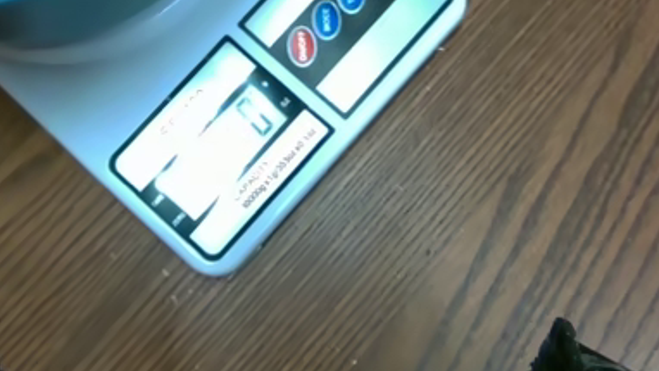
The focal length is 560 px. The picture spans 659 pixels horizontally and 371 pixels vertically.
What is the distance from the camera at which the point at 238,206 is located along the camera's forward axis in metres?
0.206

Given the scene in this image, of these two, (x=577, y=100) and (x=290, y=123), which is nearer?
(x=290, y=123)

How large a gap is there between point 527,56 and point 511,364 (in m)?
0.120

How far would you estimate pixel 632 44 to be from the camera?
9.25 inches

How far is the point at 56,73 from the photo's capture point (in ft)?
0.676

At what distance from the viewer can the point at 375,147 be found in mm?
226

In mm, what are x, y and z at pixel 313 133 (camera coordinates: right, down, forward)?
(-7, -20, 211)

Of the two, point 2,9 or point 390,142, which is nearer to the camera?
point 2,9

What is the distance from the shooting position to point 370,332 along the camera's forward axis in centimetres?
21.5

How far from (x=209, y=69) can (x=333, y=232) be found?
7.9cm

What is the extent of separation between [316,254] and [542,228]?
8.7cm

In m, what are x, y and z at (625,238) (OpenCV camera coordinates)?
(0.111, 0.020, 0.223)

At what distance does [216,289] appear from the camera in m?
0.216

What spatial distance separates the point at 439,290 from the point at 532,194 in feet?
0.171

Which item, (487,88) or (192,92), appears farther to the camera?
(487,88)

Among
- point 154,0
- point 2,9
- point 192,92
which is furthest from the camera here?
point 192,92

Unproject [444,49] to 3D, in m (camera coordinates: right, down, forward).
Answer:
(0.046, -0.056, 0.233)

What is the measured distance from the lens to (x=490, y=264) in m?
0.220

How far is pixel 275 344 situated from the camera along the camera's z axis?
214 millimetres

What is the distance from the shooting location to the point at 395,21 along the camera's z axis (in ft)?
0.714

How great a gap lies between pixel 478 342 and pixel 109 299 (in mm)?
142

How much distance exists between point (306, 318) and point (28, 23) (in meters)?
0.139

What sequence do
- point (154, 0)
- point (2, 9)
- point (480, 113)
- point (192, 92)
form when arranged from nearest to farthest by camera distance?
point (2, 9), point (154, 0), point (192, 92), point (480, 113)
